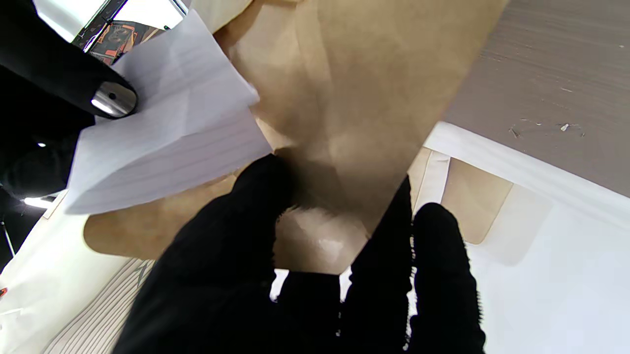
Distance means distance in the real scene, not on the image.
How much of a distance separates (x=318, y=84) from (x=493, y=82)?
33.5 centimetres

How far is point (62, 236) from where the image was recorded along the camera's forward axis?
0.90 m

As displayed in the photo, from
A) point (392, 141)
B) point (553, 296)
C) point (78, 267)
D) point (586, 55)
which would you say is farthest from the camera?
point (78, 267)

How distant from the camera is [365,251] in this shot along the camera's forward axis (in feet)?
0.35

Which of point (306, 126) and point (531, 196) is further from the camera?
point (531, 196)

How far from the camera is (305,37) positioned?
0.379 feet

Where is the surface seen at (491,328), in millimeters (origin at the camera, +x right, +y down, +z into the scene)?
(237, 186, 338)

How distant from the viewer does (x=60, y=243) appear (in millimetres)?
889

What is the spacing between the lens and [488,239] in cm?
37.7

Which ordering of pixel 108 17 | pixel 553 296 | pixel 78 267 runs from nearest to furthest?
pixel 553 296 → pixel 78 267 → pixel 108 17

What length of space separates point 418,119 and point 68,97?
13.9 centimetres

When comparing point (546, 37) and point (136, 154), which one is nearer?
point (136, 154)

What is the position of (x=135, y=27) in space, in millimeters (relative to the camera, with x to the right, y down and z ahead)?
(-1551, -1411, 2431)

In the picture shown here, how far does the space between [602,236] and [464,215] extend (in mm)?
158

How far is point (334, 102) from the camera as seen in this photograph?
0.11 metres

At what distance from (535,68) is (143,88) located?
1.213 feet

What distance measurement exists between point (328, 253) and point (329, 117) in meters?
0.06

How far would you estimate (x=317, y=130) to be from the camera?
0.368 feet

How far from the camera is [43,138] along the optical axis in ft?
0.47

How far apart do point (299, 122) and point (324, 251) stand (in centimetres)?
5.7

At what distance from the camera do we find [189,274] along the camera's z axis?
6.2 cm

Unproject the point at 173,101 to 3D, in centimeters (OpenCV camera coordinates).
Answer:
(-6.0, -3.7, 12.3)

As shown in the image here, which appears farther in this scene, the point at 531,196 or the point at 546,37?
the point at 531,196
